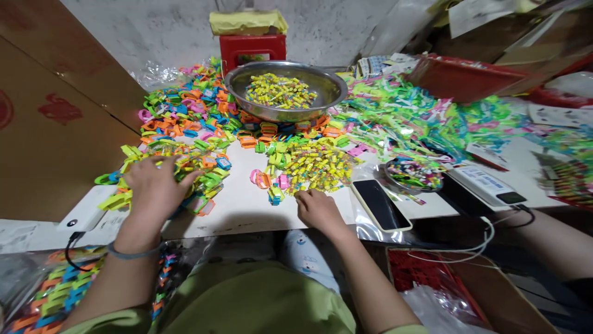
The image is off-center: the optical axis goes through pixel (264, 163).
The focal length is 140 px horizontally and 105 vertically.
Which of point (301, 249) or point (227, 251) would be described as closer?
point (227, 251)

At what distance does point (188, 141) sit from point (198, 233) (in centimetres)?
44.2

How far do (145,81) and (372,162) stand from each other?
1.181 m

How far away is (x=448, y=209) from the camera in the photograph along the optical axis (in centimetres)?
37.8

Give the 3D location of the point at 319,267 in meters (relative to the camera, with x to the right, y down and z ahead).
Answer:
(0.124, 0.310, 0.325)

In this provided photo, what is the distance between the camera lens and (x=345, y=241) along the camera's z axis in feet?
0.851

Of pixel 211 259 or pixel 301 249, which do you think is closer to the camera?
pixel 211 259

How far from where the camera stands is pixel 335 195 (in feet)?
1.333

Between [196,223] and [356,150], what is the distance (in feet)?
1.889

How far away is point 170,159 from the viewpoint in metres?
0.268

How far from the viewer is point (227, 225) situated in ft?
1.154

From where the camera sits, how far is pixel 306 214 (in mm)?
323

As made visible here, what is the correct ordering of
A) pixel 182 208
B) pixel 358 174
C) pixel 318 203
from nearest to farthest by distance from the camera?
pixel 318 203
pixel 182 208
pixel 358 174

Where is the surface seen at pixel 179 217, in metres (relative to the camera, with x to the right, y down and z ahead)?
(-0.212, 0.174, 0.359)

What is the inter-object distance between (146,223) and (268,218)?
0.246 metres

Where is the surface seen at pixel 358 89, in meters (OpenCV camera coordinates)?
(0.376, -0.401, 0.576)

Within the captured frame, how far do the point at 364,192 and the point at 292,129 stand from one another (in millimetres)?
370

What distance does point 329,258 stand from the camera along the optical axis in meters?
0.336

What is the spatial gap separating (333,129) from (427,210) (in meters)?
0.400

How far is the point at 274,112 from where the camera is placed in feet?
1.578

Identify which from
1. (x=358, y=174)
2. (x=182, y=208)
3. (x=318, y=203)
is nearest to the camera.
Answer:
(x=318, y=203)

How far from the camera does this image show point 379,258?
485 mm

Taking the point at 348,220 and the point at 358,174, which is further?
the point at 358,174
